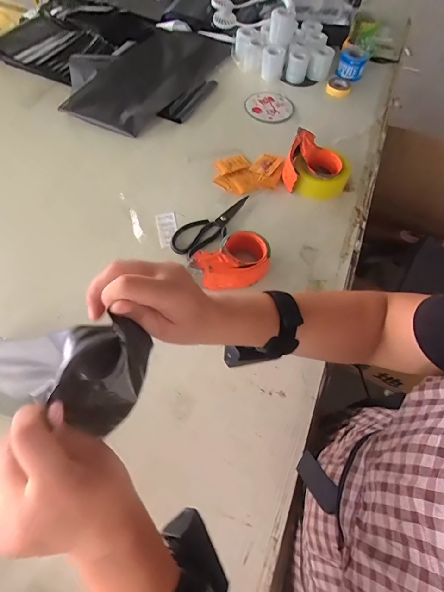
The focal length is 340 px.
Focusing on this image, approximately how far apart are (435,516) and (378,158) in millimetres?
901

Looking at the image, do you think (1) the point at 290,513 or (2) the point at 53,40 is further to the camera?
(2) the point at 53,40

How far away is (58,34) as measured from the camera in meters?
1.034

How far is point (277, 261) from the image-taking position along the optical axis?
694 millimetres

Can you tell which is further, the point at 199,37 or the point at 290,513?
the point at 199,37

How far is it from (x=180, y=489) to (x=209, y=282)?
33.0cm

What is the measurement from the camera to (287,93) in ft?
3.318

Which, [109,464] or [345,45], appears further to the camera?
[345,45]

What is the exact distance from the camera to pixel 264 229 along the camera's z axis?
725mm

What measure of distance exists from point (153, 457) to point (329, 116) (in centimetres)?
98.1

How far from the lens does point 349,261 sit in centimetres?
70.0

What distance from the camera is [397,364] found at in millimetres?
380

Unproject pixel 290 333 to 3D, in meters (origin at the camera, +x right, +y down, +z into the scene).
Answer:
(0.072, 0.039, 0.352)

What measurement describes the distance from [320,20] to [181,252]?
1018mm

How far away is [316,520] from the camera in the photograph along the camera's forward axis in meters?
0.399

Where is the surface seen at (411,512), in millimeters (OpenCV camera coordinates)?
(133, 152, 238)

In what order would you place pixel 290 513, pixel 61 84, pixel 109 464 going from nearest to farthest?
pixel 109 464 < pixel 290 513 < pixel 61 84

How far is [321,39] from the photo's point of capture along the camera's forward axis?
3.492 feet

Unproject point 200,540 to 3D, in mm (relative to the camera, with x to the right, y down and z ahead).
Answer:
(-18, 211, 293)

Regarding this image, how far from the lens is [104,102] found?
894 millimetres

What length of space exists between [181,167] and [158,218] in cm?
17.2

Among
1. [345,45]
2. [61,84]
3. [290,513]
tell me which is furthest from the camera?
[345,45]

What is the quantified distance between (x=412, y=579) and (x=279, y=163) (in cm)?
80.5
